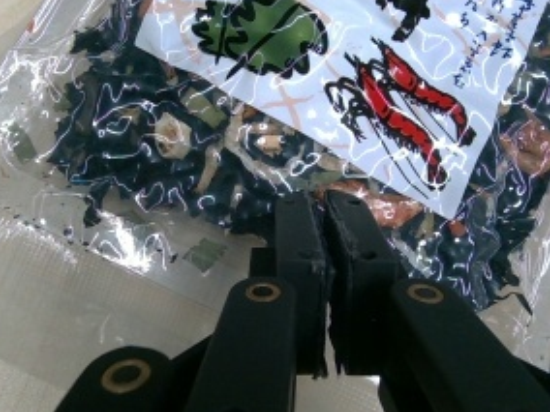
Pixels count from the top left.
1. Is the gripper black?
Yes, it is black.
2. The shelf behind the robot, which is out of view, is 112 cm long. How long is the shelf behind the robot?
The shelf behind the robot is 112 cm long.
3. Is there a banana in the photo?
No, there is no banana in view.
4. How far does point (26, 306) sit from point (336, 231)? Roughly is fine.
Around 9 centimetres, point to point.
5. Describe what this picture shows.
Black gripper fingers are in front of a clear plastic bag of dark, dried-looking flakes with a white label showing red shrimp and a green leafy shape.
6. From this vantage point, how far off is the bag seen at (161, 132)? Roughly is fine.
11 centimetres from the camera.
